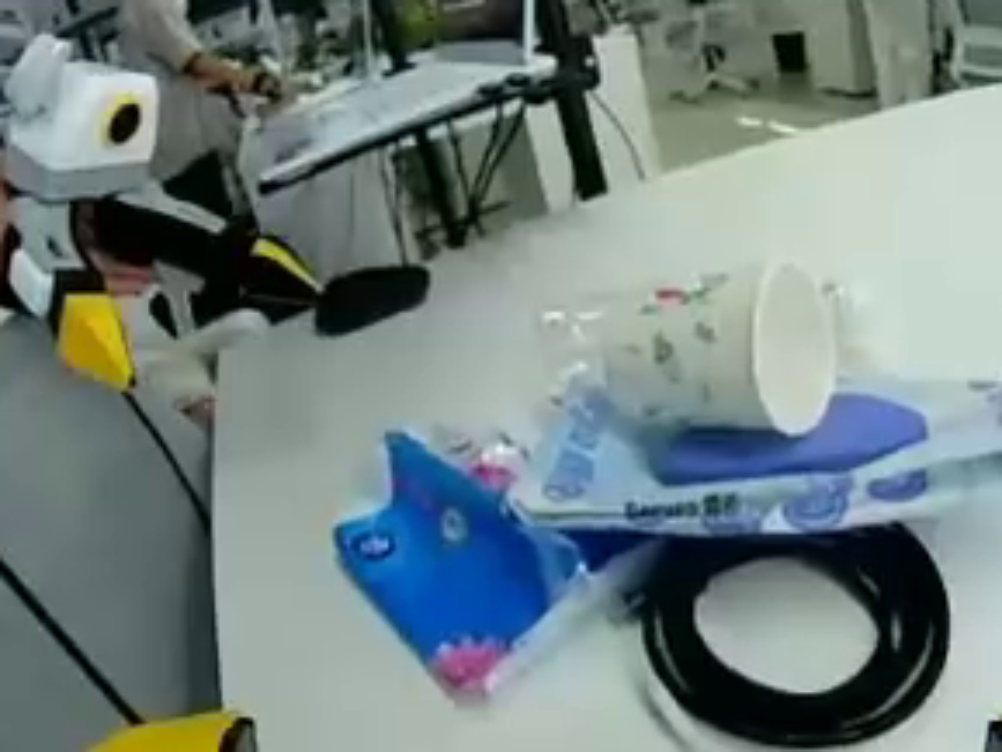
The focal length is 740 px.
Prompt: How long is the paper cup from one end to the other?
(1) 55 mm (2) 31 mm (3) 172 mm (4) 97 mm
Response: (4) 97 mm

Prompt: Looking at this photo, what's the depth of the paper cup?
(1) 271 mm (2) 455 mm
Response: (1) 271 mm

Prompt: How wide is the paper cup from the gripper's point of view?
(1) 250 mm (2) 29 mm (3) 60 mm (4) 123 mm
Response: (3) 60 mm

